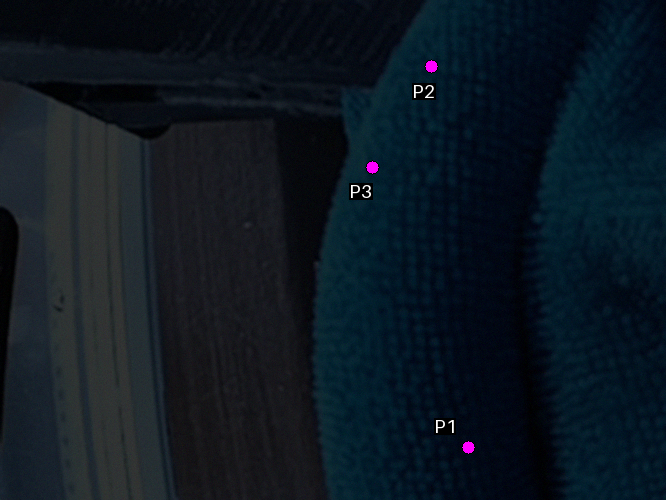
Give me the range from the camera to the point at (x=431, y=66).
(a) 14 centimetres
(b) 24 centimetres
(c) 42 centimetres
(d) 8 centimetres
(d) 8 centimetres

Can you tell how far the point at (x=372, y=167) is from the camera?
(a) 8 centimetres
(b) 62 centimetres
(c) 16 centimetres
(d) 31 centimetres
(a) 8 centimetres

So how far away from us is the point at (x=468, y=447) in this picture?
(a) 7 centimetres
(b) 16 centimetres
(a) 7 centimetres

